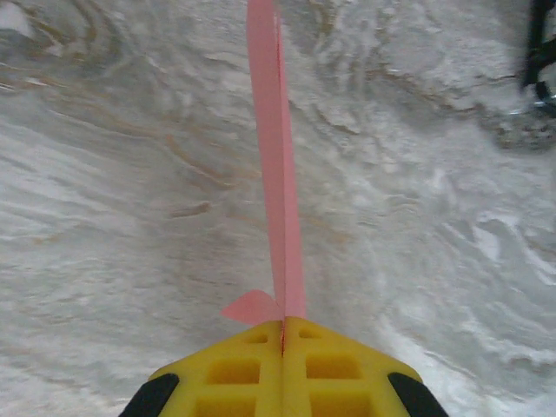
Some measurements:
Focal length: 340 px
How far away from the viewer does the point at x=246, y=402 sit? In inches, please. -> 2.3 inches
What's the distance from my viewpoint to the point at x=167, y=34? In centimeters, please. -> 21.7 centimeters
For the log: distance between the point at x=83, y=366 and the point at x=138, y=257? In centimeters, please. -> 6.6 centimeters
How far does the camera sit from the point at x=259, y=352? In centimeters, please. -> 7.2 centimeters
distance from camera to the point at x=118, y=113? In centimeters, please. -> 20.5 centimeters
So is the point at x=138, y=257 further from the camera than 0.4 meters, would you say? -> no
